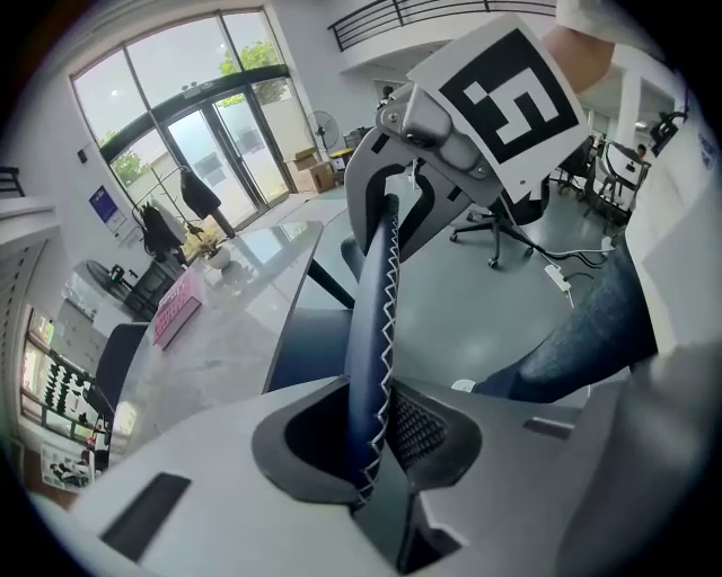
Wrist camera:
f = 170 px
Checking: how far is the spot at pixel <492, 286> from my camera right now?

Approximately 0.95 metres

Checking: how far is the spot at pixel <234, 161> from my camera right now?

Approximately 2.17 metres

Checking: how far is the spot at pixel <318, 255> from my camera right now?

Approximately 1.59 metres

